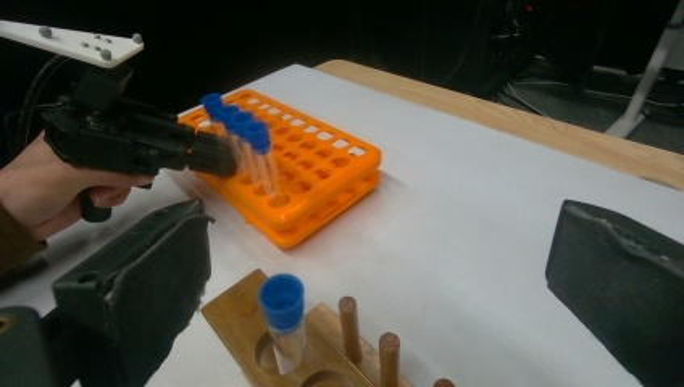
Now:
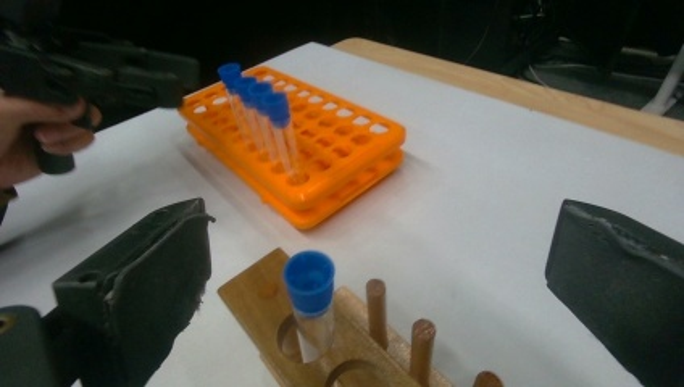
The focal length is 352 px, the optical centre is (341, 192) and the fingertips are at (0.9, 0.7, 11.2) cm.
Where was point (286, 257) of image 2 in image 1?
[265, 277]
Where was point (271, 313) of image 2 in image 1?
[250, 330]
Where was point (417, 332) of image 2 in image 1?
[383, 345]
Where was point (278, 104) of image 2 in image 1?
[258, 133]
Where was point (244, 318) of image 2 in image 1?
[225, 335]
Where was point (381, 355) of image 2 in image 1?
[349, 366]
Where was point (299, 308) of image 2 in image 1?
[273, 326]
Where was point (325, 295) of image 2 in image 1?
[295, 314]
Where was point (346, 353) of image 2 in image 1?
[317, 366]
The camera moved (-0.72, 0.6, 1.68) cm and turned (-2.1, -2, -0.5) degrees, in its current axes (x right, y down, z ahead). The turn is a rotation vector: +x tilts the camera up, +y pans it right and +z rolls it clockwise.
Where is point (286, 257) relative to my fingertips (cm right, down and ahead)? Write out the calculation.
In image 1: (265, 277)
Lens distortion: small
Without the rotation = (265, 277) rotated by (2.1, 2, 0.5) degrees = (278, 262)
Parallax in x = 278 - 286 = -8 px, too small to triangulate
Depth ≈ 16.7 cm
Right of the camera = (x - centre x) × depth / focal length = (286 - 341) × 16.7 / 352 = -2.6 cm
Down from the camera = (y - centre y) × depth / focal length = (257 - 192) × 16.7 / 352 = 3.1 cm
From the fingertips = (right, down, depth) - fingertips = (-2.6, 3.1, 16.7) - (0.9, 0.7, 11.2) = (-3.5, 2.4, 5.5) cm
Would closing now pinch that exact spot? no
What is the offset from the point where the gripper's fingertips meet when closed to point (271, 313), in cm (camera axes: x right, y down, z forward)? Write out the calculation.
In image 1: (250, 330)
Lens distortion: small
Without the rotation = (250, 330) rotated by (2.1, 2, 0.5) degrees = (263, 314)
Parallax in x = 263 - 271 = -8 px, too small to triangulate
Depth ≈ 14.6 cm
Right of the camera = (x - centre x) × depth / focal length = (271 - 341) × 14.6 / 352 = -2.9 cm
Down from the camera = (y - centre y) × depth / focal length = (313 - 192) × 14.6 / 352 = 5.0 cm
From the fingertips = (right, down, depth) - fingertips = (-2.9, 5.0, 14.6) - (0.9, 0.7, 11.2) = (-3.8, 4.3, 3.4) cm
Would closing now pinch that exact spot? no
